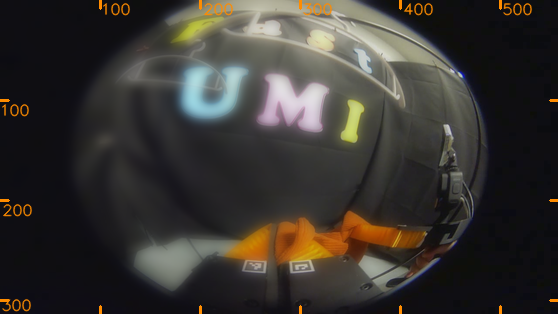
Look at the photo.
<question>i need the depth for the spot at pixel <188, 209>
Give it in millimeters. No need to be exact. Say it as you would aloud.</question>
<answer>six hundred seventy-six millimetres</answer>
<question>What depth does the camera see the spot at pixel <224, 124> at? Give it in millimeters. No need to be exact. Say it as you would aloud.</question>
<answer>five hundred seventy millimetres</answer>
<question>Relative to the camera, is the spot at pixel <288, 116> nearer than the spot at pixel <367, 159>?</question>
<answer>yes</answer>
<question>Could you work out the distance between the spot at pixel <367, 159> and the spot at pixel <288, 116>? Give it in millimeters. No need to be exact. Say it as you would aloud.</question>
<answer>six hundred ninety millimetres</answer>
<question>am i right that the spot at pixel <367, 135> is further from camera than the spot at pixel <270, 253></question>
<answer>yes</answer>
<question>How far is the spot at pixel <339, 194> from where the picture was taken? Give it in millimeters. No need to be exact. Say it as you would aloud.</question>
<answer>nine hundred ten millimetres</answer>
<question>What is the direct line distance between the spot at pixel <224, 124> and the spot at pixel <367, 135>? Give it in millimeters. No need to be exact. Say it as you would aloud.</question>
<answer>eight hundred ninety-two millimetres</answer>
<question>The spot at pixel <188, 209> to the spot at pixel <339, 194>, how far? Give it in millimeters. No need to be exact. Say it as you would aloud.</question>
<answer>one thousand fifteen millimetres</answer>
